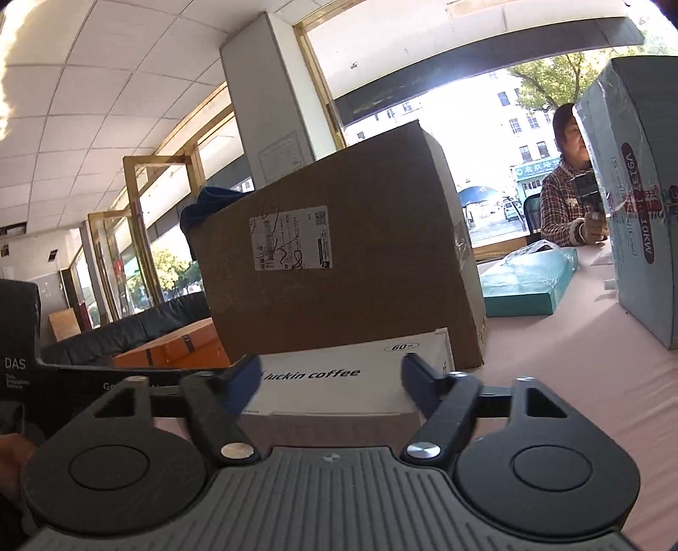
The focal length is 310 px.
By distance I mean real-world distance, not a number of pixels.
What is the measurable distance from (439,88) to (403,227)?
3624mm

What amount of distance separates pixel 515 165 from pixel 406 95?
4.958 ft

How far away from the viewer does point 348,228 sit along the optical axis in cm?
36.7

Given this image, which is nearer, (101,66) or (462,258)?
(462,258)

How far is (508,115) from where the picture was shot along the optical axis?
112.23 inches

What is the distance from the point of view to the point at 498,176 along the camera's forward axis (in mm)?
3206

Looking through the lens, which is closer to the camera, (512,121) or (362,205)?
(362,205)

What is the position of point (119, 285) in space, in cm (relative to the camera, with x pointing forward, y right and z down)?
(366.2, -286.3, 2.0)

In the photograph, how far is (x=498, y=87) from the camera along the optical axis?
2.762 meters

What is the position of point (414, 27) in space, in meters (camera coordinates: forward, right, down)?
(2.251, 0.831, -2.489)

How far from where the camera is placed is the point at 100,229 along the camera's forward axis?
3.447 m

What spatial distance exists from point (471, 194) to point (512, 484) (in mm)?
3974

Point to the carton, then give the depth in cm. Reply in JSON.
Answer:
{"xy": [339, 263], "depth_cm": 38.3}

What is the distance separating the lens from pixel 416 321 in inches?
13.90

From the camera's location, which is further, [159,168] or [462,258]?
[159,168]

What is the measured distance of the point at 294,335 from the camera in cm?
44.9

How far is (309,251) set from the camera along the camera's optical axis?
0.401 meters

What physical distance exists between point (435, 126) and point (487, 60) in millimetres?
1086
